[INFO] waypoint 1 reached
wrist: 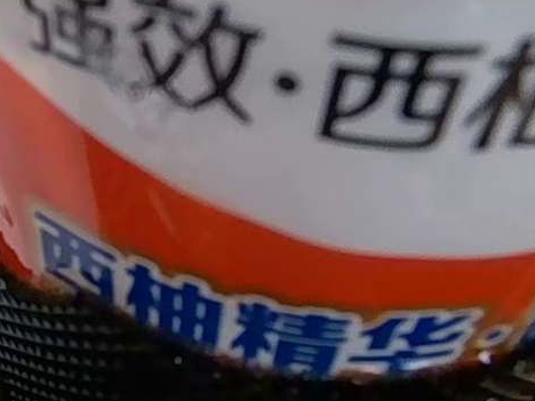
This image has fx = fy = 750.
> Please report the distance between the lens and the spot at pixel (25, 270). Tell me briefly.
The spot at pixel (25, 270) sits about 0.066 metres away.
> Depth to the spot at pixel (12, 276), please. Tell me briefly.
Its depth is about 0.069 metres.
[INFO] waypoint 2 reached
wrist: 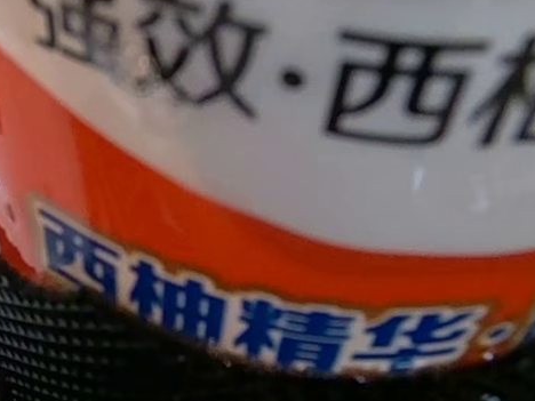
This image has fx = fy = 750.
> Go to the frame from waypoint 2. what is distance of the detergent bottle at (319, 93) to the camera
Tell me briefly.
Estimated at 0.050 metres.
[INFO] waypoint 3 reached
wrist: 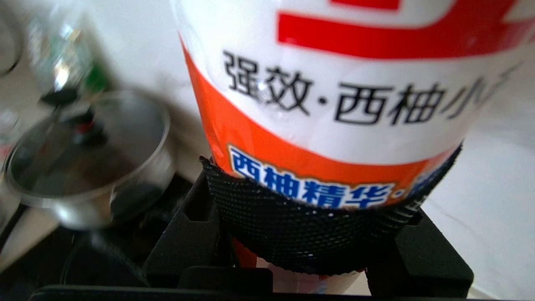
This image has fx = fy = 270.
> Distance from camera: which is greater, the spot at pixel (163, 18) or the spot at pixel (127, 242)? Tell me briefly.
The spot at pixel (127, 242) is deeper.
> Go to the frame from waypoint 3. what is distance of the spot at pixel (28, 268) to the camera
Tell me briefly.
Approximately 0.459 metres.
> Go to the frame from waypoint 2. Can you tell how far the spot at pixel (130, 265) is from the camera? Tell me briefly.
0.061 metres or so.
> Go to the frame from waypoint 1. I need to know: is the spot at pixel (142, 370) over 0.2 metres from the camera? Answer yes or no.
no
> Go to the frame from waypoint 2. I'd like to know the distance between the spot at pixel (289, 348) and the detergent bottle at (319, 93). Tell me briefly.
The distance is about 0.024 metres.
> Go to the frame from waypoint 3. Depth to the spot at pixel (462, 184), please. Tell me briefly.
Depth: 0.311 metres.
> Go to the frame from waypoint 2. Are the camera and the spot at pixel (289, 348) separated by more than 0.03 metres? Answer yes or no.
yes
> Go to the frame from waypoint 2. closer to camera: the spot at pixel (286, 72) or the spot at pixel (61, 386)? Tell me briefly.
That would be the spot at pixel (286, 72).
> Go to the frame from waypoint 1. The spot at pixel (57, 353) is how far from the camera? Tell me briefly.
0.070 metres or so.
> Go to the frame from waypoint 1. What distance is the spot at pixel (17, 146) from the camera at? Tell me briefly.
Its depth is about 0.057 metres.
